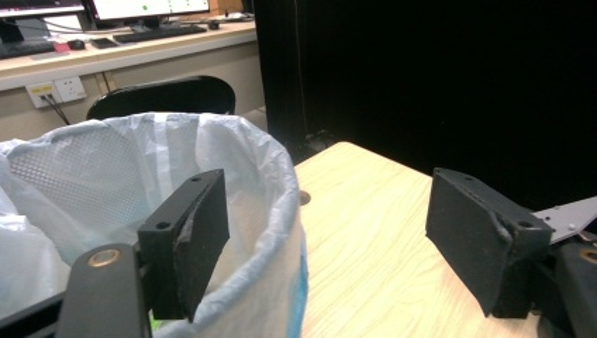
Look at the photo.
Seen from the camera, the spot at pixel (6, 195) lies at a depth of 21.4 cm.
From the look of it, the spot at pixel (307, 68) is 168.9 cm from the camera.
In camera coordinates, the spot at pixel (570, 82) has a depth of 93.3 cm.
From the camera's viewpoint, the closer of the spot at pixel (431, 68) and the spot at pixel (126, 230) is the spot at pixel (126, 230).
